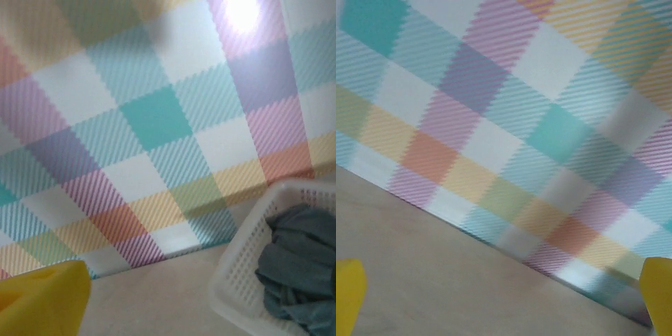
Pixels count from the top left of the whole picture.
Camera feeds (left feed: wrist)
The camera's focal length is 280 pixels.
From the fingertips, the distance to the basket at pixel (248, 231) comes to 0.365 meters.
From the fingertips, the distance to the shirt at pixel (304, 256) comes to 0.347 meters.
